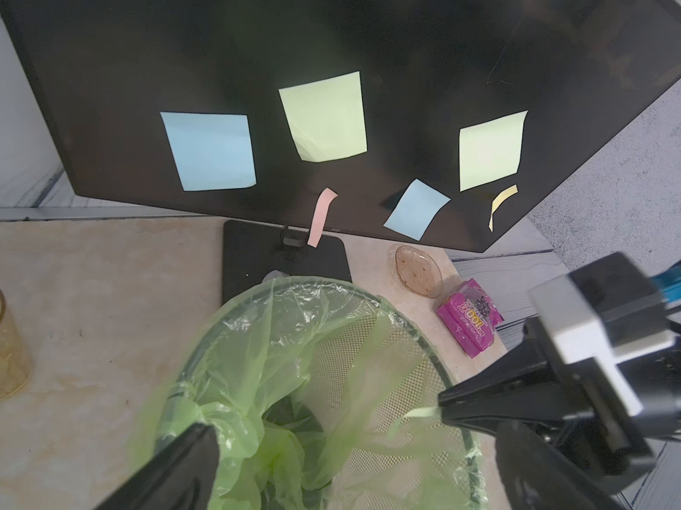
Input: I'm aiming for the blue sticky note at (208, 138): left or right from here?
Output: left
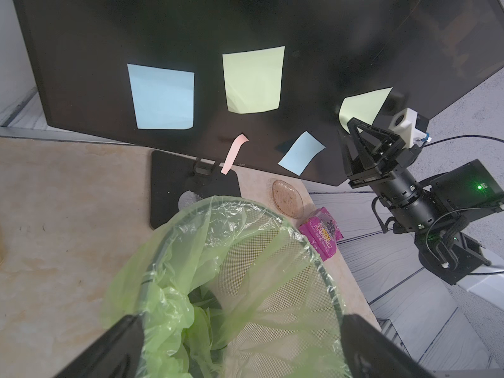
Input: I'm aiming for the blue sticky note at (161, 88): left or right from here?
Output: left
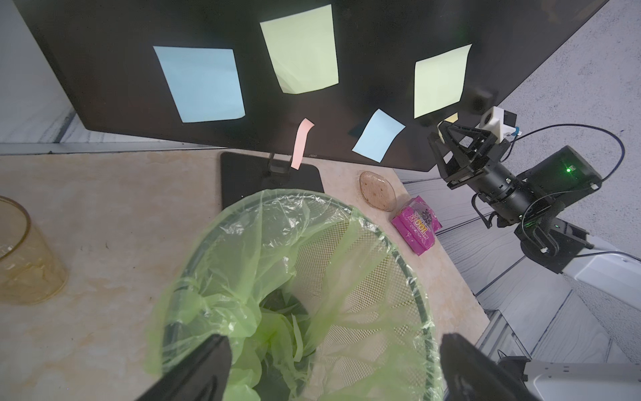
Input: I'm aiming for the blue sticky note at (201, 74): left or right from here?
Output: left
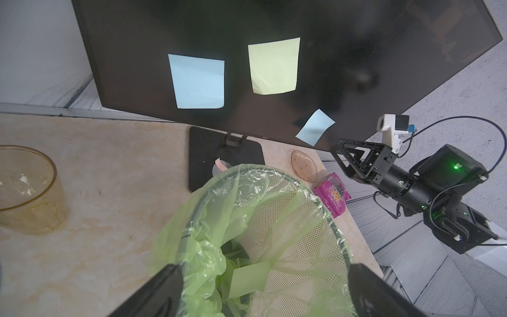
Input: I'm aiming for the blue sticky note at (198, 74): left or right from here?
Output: left
